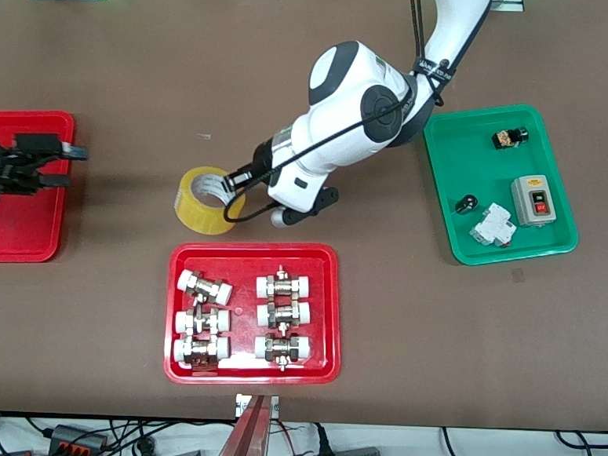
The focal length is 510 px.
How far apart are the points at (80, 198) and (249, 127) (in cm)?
39.9
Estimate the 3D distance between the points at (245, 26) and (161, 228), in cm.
52.1
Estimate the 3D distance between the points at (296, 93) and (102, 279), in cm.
58.7
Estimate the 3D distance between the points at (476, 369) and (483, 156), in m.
0.44
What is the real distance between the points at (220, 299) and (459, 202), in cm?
53.4
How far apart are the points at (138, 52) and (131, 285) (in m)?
0.55
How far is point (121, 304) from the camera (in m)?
1.03
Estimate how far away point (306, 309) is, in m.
0.99
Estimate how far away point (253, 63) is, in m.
1.21
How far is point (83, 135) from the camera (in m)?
1.15
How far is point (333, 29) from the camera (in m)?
1.23
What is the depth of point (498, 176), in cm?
111.5
